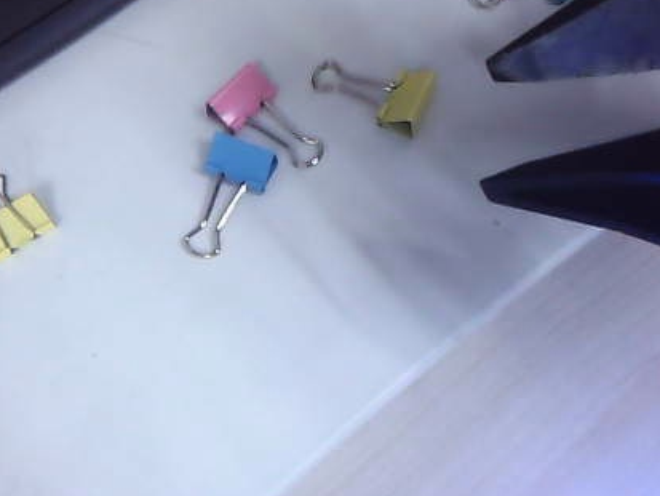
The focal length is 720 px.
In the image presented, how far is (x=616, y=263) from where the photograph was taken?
1.109 feet

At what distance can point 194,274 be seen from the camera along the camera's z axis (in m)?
0.27

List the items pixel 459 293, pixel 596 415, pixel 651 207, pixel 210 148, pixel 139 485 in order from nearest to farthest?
pixel 651 207 → pixel 139 485 → pixel 459 293 → pixel 210 148 → pixel 596 415

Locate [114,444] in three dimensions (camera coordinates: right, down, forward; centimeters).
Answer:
(-7.4, 6.7, 24.6)

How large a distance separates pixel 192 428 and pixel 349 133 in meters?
0.13

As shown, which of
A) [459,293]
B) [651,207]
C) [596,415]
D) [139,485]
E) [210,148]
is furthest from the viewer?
[596,415]

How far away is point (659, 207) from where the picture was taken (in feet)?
0.69

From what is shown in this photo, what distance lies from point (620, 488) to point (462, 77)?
18.0cm

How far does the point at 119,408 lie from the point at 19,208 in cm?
8.4

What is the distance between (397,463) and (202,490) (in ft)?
0.30

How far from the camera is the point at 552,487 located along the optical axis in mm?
299

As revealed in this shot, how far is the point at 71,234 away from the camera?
27.5 centimetres

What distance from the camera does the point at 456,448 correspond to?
0.996 ft

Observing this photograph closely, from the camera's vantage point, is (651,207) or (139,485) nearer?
(651,207)

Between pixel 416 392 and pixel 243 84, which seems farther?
pixel 416 392

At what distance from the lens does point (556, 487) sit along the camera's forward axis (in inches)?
11.77

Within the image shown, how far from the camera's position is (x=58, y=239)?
27.4 centimetres

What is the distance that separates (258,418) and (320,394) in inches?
0.92

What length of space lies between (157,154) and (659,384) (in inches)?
9.17

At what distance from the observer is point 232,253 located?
10.78 inches

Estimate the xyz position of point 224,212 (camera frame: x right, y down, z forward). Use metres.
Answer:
(-0.041, -0.014, 0.278)

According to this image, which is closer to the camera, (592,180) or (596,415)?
(592,180)

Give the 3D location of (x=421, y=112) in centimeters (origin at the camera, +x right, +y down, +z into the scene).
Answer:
(3.7, -5.4, 29.4)
